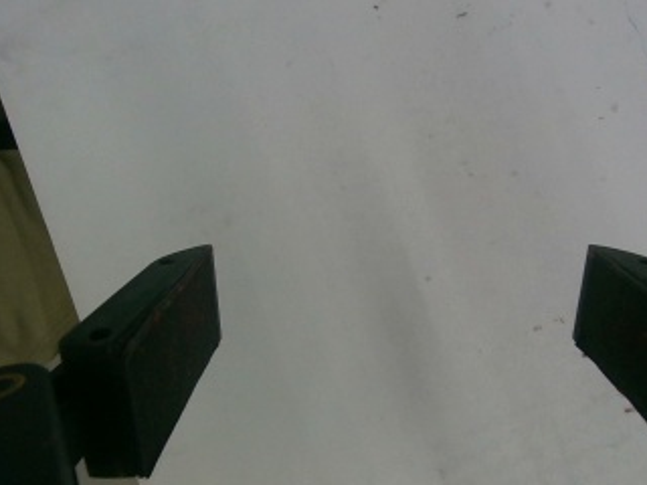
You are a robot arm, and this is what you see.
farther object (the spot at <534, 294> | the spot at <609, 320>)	the spot at <534, 294>
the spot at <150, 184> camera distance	21.8 centimeters
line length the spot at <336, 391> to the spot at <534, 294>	10.5 centimeters
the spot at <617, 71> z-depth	19.9 centimeters
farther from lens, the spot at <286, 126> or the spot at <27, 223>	the spot at <27, 223>
